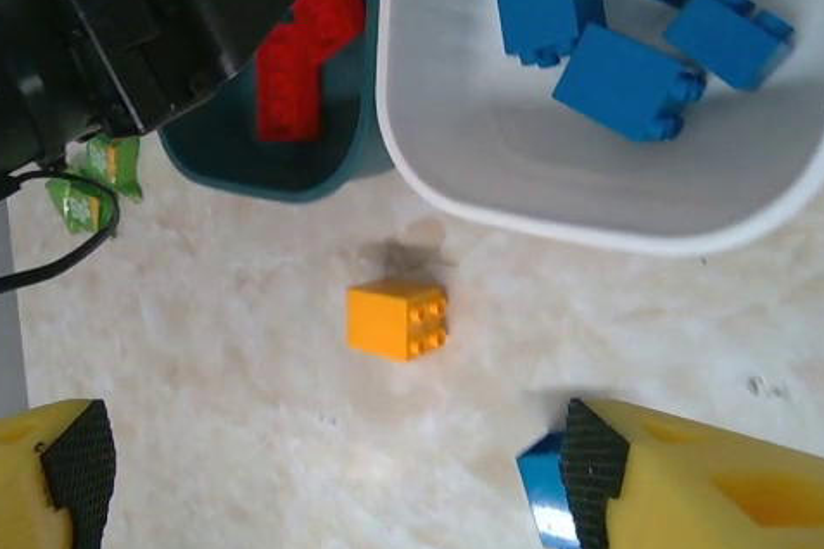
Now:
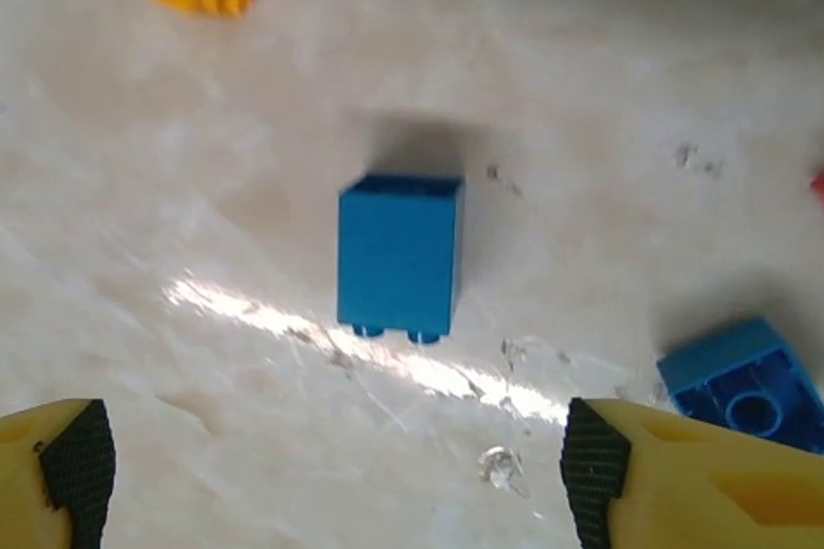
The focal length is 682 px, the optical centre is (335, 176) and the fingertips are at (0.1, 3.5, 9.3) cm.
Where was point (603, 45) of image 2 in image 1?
[664, 318]
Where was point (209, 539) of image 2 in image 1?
out of view
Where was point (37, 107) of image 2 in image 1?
[353, 419]
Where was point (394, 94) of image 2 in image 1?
[547, 374]
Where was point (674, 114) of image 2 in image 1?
[734, 357]
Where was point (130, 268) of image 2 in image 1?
[428, 519]
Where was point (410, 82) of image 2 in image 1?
[553, 365]
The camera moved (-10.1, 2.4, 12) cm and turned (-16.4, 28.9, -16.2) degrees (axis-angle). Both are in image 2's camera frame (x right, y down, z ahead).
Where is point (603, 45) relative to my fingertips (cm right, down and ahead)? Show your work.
In image 1: (664, 318)
Lens distortion: small
Corrected for the turn = (664, 318) rotated by (16.4, -28.9, 16.2) degrees = (277, 146)
Shift in x = 277 - 603 = -326 px
Pixels from centre = 277 - 335 = -58 px
Depth = (focal length * move right - pixels from centre * move ahead) / shift = (682 * (-10.1) - (-58) * 12) / (-326) = (-6888.2 - (-696)) / (-326) = -6192.2 / (-326) = 19.0 cm
Right of the camera = (x - centre x) * depth / focal length = (603 - 335) * 19.0 / 682 = 7.5 cm
Down from the camera = (y - centre y) * depth / focal length = (45 - 176) * 19.0 / 682 = -3.6 cm
Offset = (right, down, depth) - fingertips = (7.5, -3.6, 19.0) - (0.1, 3.5, 9.3) = (7.4, -7.1, 9.7) cm
Is that point where the fingertips would close? no
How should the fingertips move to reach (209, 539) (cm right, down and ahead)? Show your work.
In image 1: out of view, so can't triangulate
Estimated depth ~ 25.5 cm
Right of the camera = (x - centre x) * depth / focal length = (209 - 335) * 25.5 / 682 = -4.7 cm
Down from the camera = (y - centre y) * depth / focal length = (539 - 176) * 25.5 / 682 = 13.6 cm
Offset = (right, down, depth) - fingertips = (-4.7, 13.6, 25.5) - (0.1, 3.5, 9.3) = (-4.8, 10.1, 16.2) cm
Is that point where the fingertips would close? no
